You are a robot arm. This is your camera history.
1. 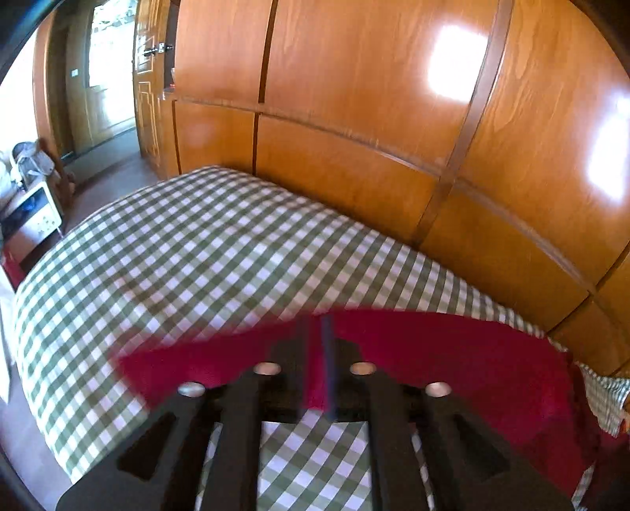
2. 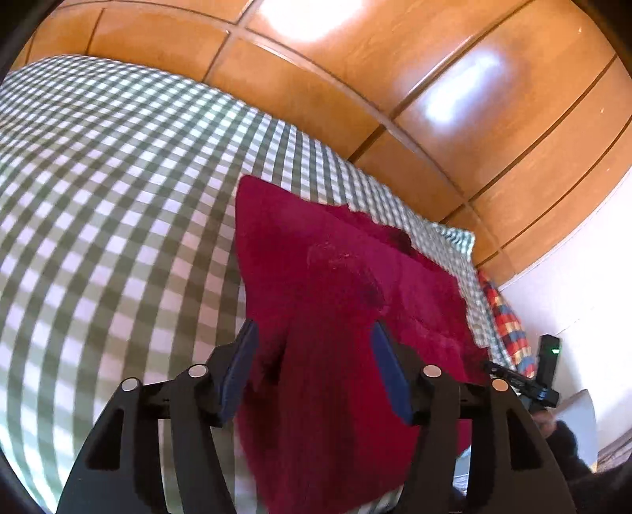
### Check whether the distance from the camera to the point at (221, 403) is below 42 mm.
No

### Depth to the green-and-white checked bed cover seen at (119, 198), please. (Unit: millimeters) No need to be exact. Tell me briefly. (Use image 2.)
Its depth is about 156 mm.

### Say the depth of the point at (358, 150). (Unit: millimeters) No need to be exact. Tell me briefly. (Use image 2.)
Looks like 544 mm.

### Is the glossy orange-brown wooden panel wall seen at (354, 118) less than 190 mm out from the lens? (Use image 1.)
No

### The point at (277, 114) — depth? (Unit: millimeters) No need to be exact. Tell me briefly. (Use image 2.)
Depth: 466 mm.

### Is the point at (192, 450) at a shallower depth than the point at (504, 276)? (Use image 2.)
Yes

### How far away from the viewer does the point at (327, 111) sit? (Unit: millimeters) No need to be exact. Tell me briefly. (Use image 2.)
About 466 mm from the camera.

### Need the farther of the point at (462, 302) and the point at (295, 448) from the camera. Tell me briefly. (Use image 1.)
The point at (462, 302) is further.

